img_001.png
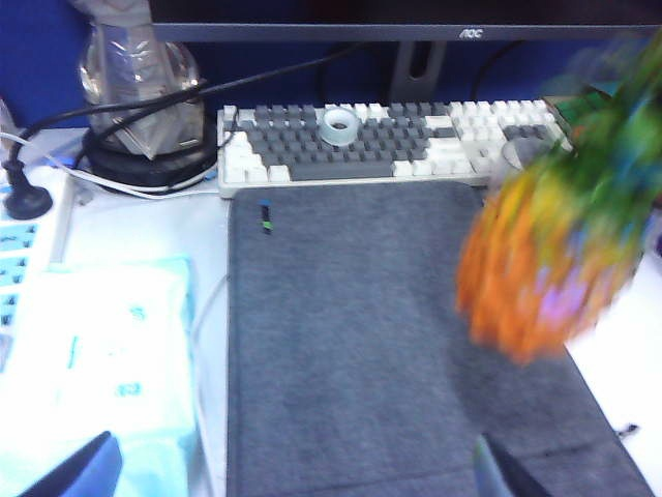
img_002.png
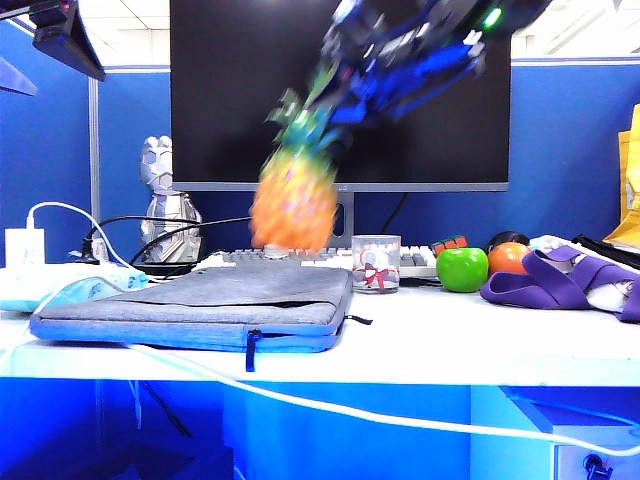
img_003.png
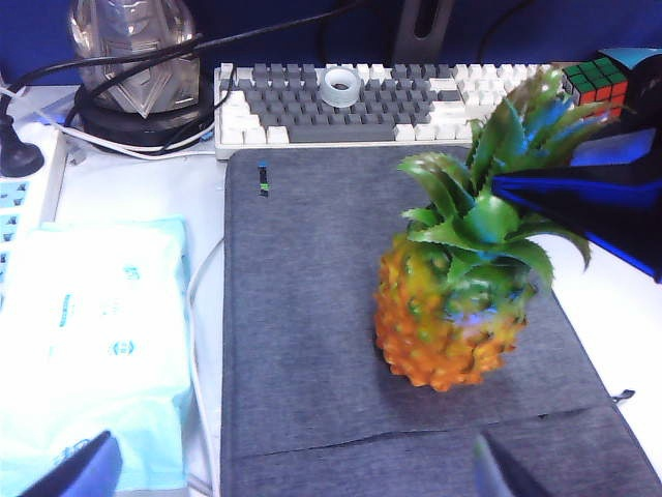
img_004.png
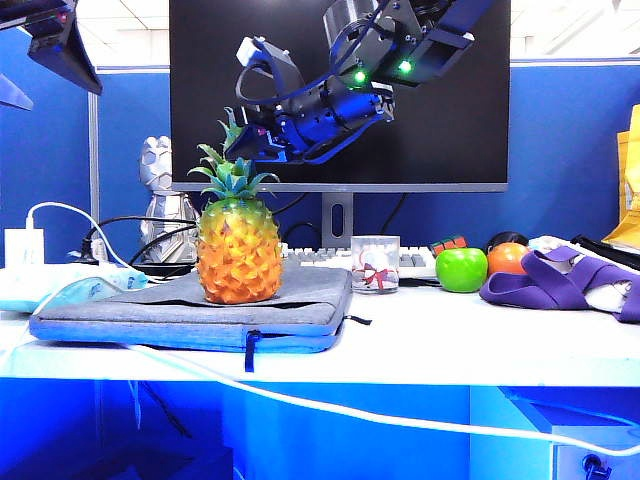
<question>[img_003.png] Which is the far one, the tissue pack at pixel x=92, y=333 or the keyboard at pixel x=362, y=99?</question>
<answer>keyboard</answer>
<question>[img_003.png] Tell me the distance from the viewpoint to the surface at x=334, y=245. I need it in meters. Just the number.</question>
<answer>0.410</answer>
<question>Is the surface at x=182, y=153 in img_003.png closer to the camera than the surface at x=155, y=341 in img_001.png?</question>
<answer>no</answer>
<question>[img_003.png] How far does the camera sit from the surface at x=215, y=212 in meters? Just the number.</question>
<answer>0.460</answer>
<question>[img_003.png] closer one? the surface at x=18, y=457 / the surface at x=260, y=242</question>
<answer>surface at x=18, y=457</answer>
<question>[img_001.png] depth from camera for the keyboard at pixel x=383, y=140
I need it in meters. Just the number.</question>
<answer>0.558</answer>
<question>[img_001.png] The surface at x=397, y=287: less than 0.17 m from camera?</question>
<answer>no</answer>
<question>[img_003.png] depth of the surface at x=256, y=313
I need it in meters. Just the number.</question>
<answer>0.356</answer>
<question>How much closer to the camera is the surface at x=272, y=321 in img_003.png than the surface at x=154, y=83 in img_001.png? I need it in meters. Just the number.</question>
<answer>0.124</answer>
